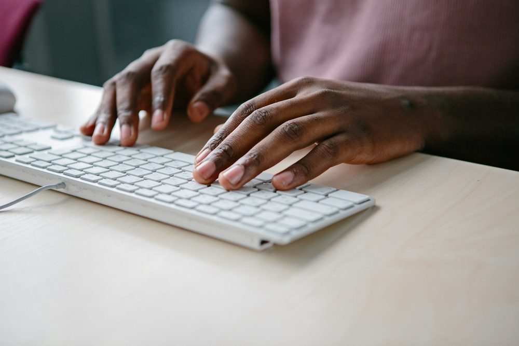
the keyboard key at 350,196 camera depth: 47.1 centimetres.
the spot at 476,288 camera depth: 40.2 centimetres.
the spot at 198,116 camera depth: 63.8 centimetres.
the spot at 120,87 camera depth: 62.6 centimetres.
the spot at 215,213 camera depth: 43.8 centimetres.
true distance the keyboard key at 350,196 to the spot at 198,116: 20.4 centimetres.
